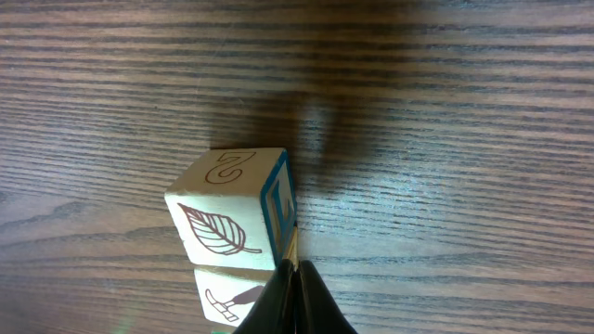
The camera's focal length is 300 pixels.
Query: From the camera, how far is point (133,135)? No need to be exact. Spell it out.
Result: twelve centimetres
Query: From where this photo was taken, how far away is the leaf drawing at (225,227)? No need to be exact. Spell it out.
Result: nine centimetres
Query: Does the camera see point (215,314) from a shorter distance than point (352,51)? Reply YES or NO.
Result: NO
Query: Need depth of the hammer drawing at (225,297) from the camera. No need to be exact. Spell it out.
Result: ten centimetres
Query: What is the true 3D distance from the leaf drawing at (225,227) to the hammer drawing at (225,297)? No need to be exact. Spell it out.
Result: three centimetres
